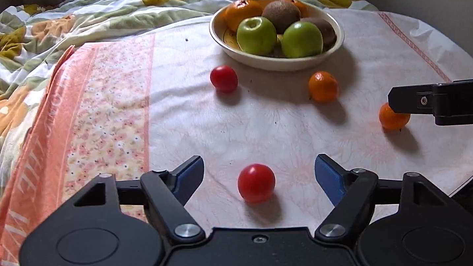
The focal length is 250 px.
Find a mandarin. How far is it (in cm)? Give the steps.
Position in the image: (323, 87)
Endpoints: (323, 71), (323, 103)
Apparent size = 103 - 71 = 32 px
True size ~ 3.8 cm
Depth = focal length * true size / apparent size = 250 * 3.8 / 32 = 29.7 cm
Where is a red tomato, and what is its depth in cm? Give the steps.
Position in the image: (256, 182)
Endpoints: (237, 183), (275, 183)
Apparent size = 275 - 237 = 38 px
True size ~ 3.2 cm
Depth = focal length * true size / apparent size = 250 * 3.2 / 38 = 21.1 cm
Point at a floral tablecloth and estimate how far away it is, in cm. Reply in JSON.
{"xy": [109, 106], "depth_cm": 27.6}
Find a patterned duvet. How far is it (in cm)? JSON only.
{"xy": [99, 7], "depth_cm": 85.8}
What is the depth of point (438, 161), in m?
0.230
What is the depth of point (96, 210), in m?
0.061
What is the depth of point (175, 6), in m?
0.863
